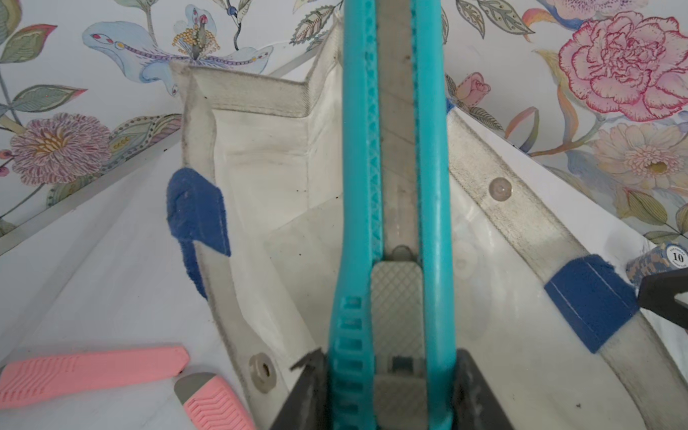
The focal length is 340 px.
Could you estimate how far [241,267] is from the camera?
185 mm

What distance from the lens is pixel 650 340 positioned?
150 millimetres

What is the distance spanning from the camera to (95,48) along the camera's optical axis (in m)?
0.39

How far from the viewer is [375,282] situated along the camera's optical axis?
0.08 m

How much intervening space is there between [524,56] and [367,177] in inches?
19.33

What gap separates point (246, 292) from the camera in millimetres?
178

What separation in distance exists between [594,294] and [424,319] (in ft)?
0.48

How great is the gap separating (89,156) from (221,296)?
40.1 cm

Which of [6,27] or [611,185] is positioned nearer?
[6,27]

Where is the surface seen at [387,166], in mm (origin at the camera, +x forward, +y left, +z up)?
(79, -11, 11)

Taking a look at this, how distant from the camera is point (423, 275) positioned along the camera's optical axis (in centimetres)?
7.7

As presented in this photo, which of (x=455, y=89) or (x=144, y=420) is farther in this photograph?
(x=455, y=89)

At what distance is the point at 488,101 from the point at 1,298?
640 mm

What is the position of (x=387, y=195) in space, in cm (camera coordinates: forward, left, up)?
(8.0, -1.1, 0.5)

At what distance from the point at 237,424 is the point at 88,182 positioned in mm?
335

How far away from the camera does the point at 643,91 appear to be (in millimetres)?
360

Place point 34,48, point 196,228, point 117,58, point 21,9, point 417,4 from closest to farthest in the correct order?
point 417,4 < point 196,228 < point 21,9 < point 34,48 < point 117,58

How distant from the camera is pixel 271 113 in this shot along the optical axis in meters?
0.22

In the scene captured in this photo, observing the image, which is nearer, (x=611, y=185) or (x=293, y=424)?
(x=293, y=424)

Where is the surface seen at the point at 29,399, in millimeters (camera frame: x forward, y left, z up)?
(338, 255, -140)

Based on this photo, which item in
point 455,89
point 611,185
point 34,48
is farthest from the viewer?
point 455,89

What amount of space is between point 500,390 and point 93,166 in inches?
19.64

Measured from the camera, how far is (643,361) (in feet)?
0.50
